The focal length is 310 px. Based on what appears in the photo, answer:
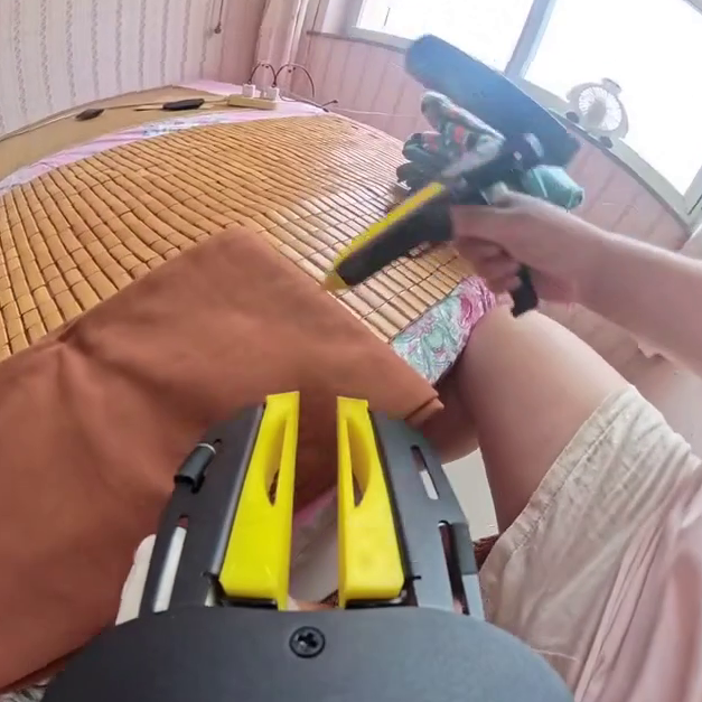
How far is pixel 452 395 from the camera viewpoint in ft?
1.449

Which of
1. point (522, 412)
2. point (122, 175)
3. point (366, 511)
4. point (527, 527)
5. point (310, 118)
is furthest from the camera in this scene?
point (310, 118)

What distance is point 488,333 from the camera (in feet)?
1.333

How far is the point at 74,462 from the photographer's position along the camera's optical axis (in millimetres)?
149

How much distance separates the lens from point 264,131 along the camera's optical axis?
2.329 feet

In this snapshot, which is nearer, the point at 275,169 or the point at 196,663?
the point at 196,663

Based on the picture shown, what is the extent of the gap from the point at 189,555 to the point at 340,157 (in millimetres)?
809

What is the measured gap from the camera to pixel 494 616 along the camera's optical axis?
17.2cm

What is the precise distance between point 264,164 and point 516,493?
67.8 cm

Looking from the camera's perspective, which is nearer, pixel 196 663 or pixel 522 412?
pixel 196 663

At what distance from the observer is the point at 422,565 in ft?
0.193

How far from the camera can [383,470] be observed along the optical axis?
87 millimetres

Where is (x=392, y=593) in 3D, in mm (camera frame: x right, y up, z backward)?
(10, -51, -54)

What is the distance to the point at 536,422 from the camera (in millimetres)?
277

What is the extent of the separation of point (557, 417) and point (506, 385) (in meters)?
0.077

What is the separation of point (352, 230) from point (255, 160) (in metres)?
0.302

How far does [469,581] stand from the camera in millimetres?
57

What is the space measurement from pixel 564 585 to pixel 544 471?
4.33 inches

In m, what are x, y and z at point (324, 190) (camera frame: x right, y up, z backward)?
(-0.043, 0.290, -0.535)

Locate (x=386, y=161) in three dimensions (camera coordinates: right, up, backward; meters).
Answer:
(0.100, 0.491, -0.748)

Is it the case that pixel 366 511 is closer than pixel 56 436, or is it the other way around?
pixel 366 511

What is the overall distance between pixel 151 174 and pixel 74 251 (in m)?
0.241

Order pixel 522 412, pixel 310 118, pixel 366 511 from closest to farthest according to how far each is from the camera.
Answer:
1. pixel 366 511
2. pixel 522 412
3. pixel 310 118
